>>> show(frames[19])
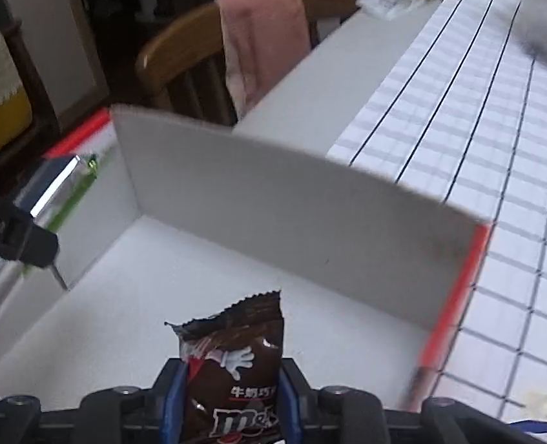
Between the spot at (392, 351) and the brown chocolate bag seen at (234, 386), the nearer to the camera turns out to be the brown chocolate bag seen at (234, 386).
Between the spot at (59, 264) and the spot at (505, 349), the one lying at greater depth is the spot at (59, 264).
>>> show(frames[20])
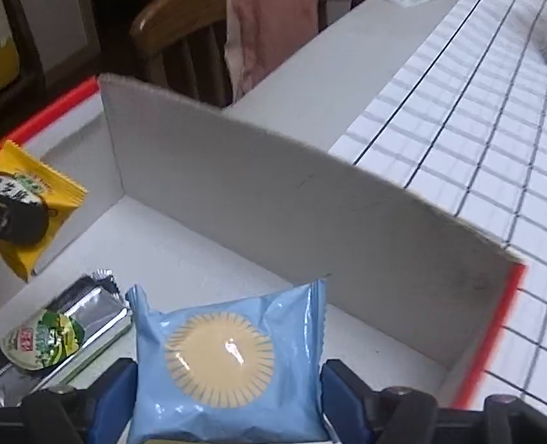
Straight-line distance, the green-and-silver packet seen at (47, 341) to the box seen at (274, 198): 6.0 inches.
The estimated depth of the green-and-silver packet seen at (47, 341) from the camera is 9.5 inches.
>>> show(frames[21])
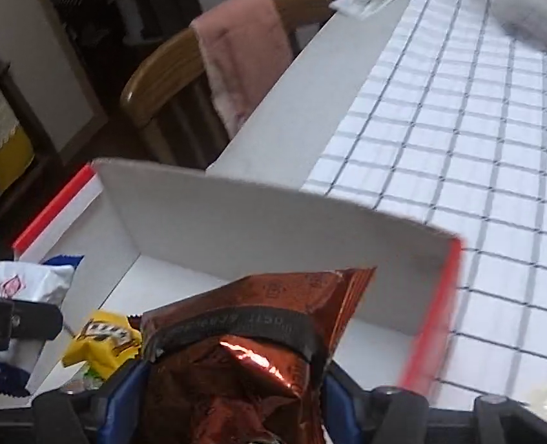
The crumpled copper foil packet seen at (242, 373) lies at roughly 4.6 inches from the camera.
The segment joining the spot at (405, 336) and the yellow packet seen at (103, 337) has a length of 8.1 inches.
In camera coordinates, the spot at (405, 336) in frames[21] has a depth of 12.3 inches.
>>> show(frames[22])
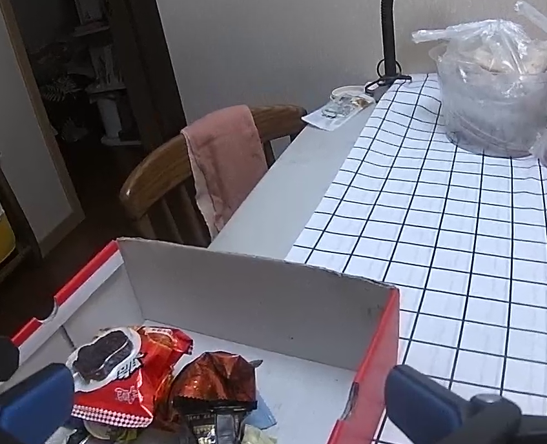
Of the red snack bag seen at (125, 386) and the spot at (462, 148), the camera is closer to the red snack bag seen at (125, 386).
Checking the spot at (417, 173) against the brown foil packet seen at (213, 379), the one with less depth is the brown foil packet seen at (213, 379).
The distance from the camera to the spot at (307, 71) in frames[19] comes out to 23.0 inches.
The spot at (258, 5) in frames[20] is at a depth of 27.8 inches.
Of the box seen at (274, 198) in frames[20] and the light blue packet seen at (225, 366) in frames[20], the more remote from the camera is the box.
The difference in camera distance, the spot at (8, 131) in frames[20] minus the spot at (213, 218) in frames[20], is 51.1 inches.
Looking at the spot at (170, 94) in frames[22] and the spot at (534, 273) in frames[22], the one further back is the spot at (170, 94) in frames[22].
